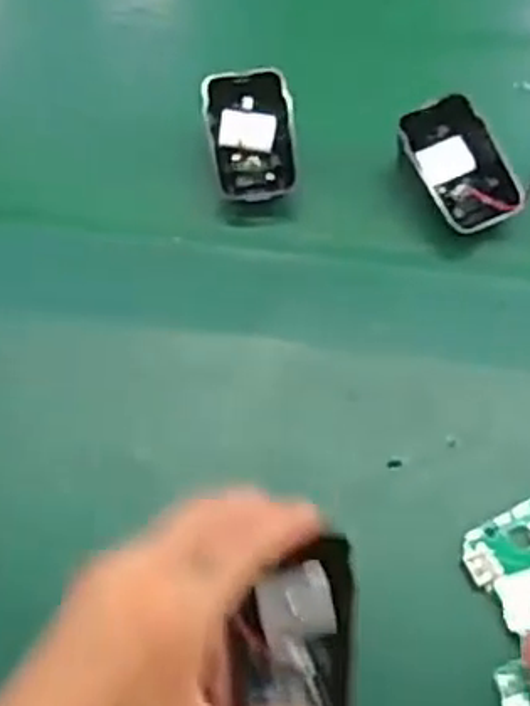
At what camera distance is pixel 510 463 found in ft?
1.48

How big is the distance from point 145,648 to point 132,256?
33.6 centimetres

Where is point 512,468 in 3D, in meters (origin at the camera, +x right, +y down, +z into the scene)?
(0.109, 0.049, 0.449)

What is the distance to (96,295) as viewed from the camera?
24.05 inches

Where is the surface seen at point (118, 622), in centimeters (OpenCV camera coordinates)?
(-4.7, 8.4, 31.6)

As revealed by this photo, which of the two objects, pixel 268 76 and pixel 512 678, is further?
pixel 268 76

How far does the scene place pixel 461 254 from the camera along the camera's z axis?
1.675 ft

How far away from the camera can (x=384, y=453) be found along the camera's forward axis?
44.7 centimetres

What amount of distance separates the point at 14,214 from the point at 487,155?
11.37 inches

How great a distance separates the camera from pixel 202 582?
0.32 m

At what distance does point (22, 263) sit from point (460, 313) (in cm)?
27.4

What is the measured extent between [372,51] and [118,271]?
31.8cm

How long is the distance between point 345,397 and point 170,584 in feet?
0.55

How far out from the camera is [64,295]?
1.988 ft

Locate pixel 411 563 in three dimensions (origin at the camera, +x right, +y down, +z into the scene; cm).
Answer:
(6.1, 8.7, 42.7)

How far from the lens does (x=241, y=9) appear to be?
83.1 cm

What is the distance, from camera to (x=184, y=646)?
12.51 inches

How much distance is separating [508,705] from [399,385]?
0.454ft

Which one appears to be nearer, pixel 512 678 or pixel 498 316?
pixel 512 678

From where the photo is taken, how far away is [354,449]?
44.9 centimetres

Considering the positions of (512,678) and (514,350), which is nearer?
(512,678)
